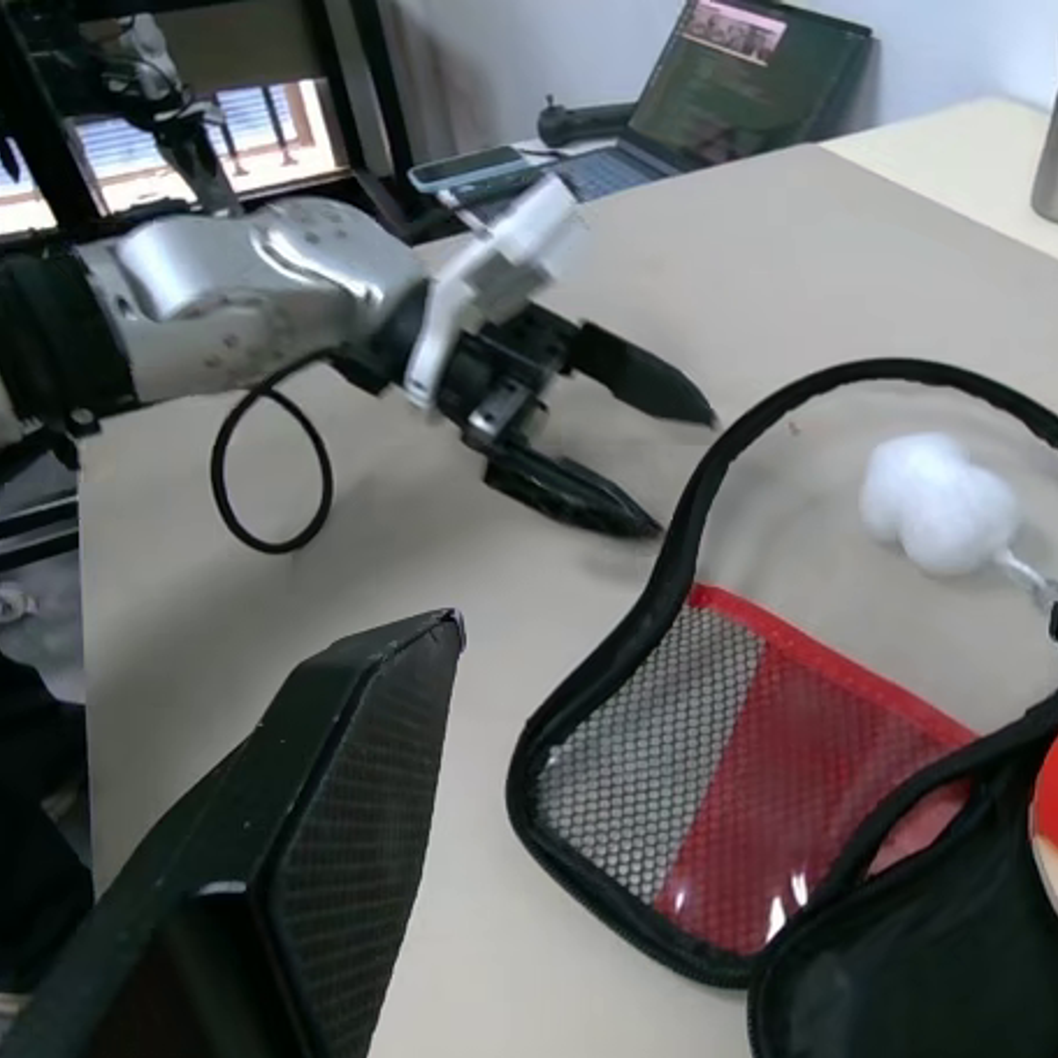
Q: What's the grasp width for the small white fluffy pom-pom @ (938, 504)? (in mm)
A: 44 millimeters
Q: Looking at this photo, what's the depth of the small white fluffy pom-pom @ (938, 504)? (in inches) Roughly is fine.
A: 14 inches
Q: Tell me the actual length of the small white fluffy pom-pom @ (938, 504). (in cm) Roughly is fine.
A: 6 centimeters
